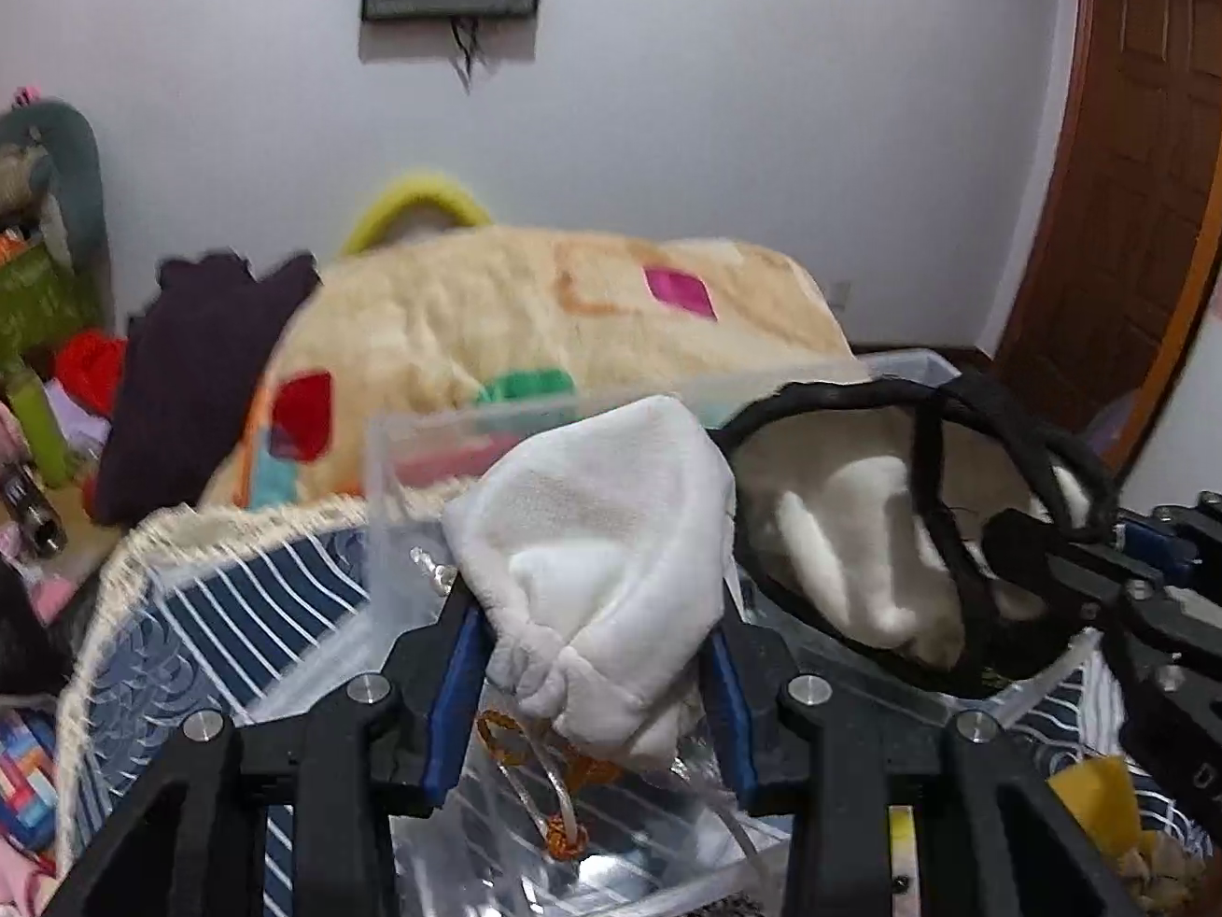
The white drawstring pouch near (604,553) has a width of 4 centimeters.
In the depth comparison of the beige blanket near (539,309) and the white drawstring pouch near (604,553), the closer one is the white drawstring pouch.
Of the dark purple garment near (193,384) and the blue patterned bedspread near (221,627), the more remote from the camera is the dark purple garment.
